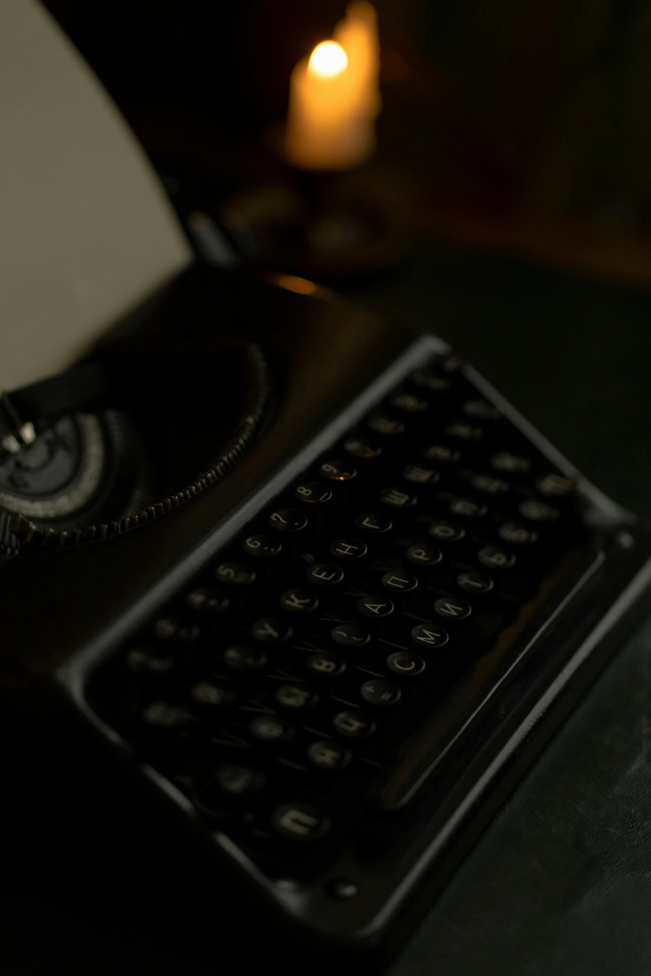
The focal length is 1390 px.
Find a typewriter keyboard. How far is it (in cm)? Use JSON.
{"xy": [344, 626], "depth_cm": 63.2}
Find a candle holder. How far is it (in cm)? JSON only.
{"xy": [322, 221], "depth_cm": 95.6}
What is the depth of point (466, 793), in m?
0.619
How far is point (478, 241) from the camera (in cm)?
100.0
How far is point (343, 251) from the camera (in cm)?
95.0
